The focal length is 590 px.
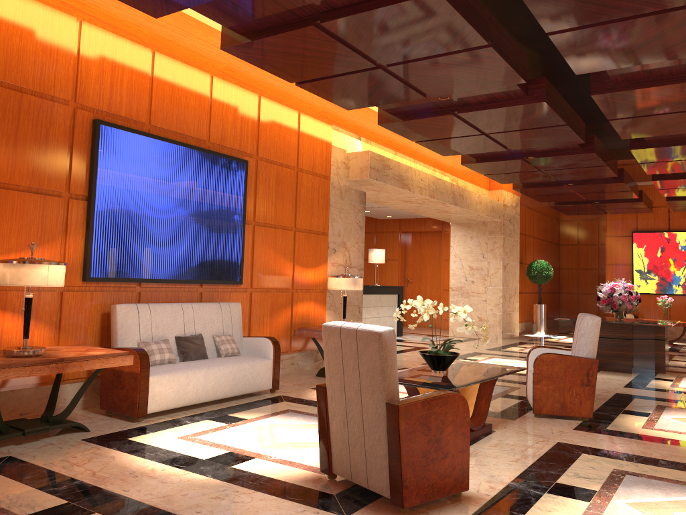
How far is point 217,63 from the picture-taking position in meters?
6.70

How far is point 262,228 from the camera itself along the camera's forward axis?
7254 mm

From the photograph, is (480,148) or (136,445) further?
(480,148)

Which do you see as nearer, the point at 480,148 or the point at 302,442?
the point at 302,442

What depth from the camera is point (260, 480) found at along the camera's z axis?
355 centimetres

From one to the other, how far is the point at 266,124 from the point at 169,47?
1588 millimetres

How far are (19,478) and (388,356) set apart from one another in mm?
2281

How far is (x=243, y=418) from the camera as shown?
5.13 metres

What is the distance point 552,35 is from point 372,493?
381cm

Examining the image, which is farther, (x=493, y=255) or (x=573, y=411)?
(x=493, y=255)

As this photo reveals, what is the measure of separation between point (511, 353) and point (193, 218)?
22.6ft

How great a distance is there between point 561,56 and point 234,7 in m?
4.65

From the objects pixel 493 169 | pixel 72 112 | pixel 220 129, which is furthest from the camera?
pixel 493 169

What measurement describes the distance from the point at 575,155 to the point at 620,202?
5.69m

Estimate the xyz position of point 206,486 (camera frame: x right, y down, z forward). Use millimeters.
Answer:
(-785, 1454, 3418)

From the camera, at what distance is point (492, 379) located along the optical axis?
5.03 metres

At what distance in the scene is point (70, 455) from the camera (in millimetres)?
3915

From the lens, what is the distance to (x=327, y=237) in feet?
27.6

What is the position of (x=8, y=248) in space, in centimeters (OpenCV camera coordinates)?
(-265, 12, 470)

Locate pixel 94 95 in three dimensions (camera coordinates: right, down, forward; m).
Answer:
(-2.25, -1.25, 5.36)

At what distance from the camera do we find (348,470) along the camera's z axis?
3433 mm

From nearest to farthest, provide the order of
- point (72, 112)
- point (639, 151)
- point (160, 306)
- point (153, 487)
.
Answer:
1. point (153, 487)
2. point (72, 112)
3. point (160, 306)
4. point (639, 151)

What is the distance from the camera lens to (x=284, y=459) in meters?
3.99
